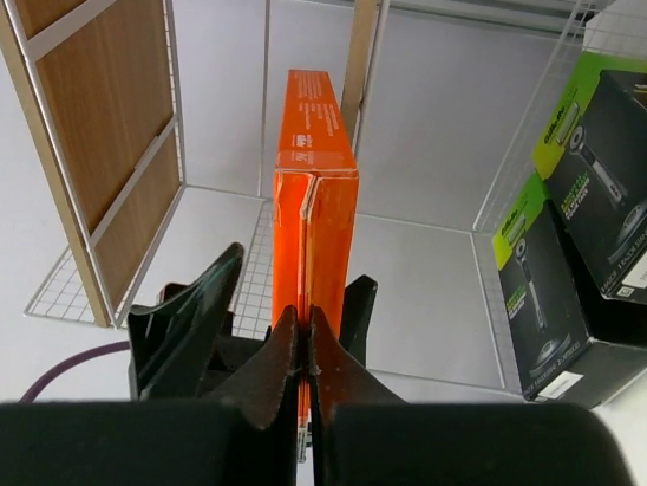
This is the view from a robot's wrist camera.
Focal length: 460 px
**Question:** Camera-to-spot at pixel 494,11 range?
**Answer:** Looks like 20.7 inches.

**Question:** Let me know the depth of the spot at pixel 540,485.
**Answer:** I'd say 1.2 inches.

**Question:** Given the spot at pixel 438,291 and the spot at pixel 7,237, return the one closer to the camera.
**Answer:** The spot at pixel 438,291 is the nearer one.

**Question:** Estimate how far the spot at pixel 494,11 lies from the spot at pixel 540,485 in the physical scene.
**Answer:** Roughly 23.4 inches.

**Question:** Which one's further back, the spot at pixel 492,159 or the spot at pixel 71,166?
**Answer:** The spot at pixel 492,159, it's more distant.

